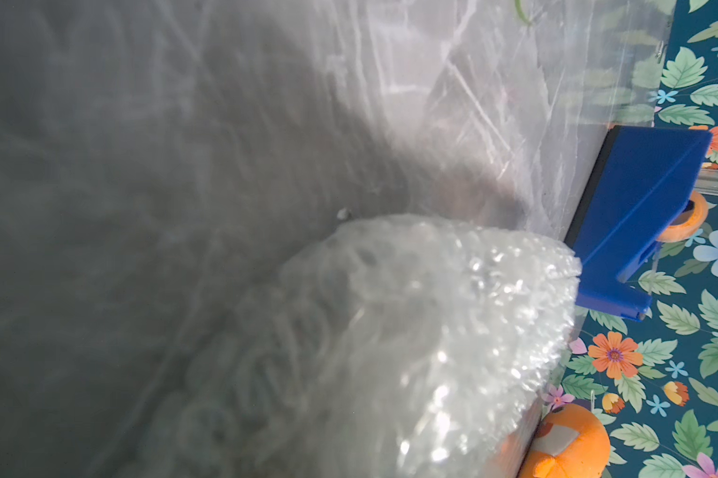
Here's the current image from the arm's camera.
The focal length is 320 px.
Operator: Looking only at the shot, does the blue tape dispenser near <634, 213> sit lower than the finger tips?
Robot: No.
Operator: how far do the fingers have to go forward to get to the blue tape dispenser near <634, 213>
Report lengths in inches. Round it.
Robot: 7in.
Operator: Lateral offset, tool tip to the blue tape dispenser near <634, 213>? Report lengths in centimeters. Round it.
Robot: Right 22cm.
